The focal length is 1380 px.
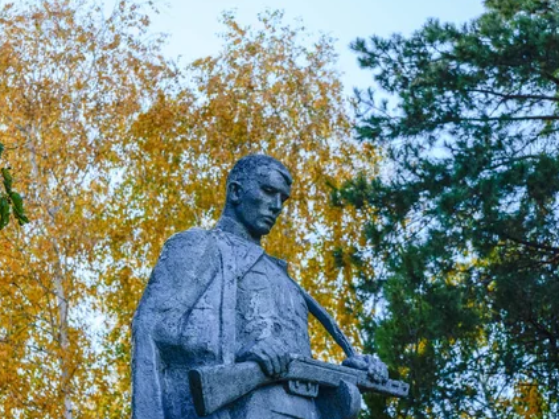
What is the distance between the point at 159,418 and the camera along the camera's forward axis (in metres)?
5.32

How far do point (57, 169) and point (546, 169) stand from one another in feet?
19.8

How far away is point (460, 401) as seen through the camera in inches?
585

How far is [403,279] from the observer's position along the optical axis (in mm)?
15060

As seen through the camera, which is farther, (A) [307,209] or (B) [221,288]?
(A) [307,209]

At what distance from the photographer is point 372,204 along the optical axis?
16143 mm

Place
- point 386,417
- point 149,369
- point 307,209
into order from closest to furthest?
1. point 149,369
2. point 386,417
3. point 307,209

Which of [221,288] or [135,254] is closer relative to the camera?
[221,288]

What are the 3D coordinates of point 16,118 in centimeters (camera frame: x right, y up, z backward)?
(-333, 115, -1747)

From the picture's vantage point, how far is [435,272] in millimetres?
15402

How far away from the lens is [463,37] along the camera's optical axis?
16148 mm

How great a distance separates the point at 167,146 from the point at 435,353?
4.70 metres

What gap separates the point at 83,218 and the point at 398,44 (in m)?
4.35

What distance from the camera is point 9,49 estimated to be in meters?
17.9

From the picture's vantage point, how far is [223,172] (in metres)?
17.2

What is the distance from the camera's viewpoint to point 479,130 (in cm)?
1602

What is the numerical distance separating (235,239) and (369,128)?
10.6m

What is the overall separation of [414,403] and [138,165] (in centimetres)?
510

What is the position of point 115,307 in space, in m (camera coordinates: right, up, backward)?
(-1.93, -1.15, -16.23)

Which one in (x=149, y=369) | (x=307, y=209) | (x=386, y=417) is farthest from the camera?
(x=307, y=209)

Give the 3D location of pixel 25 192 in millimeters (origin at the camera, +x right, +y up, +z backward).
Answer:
(-3119, 211, -16962)

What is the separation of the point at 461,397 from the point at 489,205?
209 cm

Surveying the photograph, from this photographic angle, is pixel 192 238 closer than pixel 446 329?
Yes
